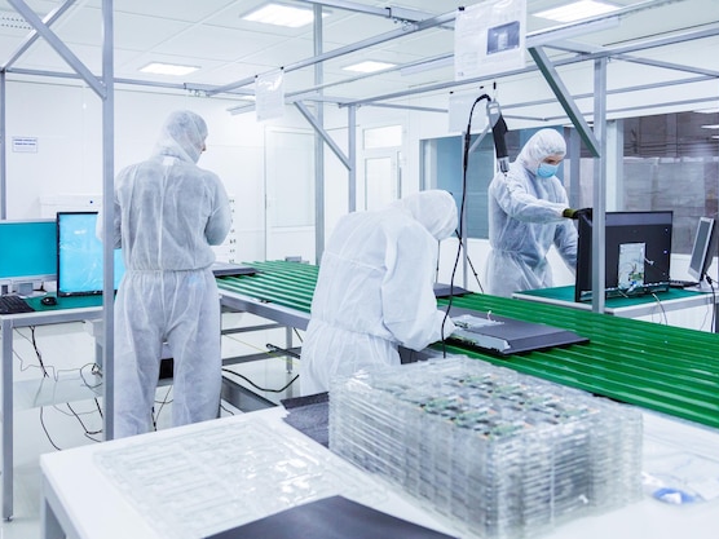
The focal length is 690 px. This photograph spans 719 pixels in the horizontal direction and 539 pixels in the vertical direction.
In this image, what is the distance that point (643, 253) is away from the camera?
2.99 m

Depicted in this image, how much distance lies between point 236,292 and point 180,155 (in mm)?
638

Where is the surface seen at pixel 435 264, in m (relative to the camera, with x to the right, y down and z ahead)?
(0.22, -0.02, 2.05)

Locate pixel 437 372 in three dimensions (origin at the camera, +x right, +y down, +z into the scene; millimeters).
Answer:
(144, 190, 1273)

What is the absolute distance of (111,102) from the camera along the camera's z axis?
229 cm

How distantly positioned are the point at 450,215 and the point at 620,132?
4.38 meters

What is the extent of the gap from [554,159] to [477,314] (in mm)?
1567

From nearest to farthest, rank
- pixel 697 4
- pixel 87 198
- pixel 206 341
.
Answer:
pixel 206 341 → pixel 697 4 → pixel 87 198

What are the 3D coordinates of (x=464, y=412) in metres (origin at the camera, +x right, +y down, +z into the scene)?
(0.15, 0.21, 1.00)

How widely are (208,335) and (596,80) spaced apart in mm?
1816

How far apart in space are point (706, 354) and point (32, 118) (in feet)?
22.9

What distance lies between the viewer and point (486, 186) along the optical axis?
7.14m

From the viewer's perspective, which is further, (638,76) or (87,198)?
(87,198)

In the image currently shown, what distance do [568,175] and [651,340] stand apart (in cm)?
486

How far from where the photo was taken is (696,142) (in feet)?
18.0

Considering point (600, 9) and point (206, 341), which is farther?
point (600, 9)

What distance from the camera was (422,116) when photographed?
770 centimetres

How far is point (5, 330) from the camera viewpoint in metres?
2.72

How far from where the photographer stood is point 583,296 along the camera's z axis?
284 cm

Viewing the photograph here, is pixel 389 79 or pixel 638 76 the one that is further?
pixel 389 79

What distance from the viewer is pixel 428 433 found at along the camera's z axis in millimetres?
972

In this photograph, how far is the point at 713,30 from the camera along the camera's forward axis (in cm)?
265

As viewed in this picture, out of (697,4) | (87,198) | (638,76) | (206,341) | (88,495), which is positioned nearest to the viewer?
(88,495)
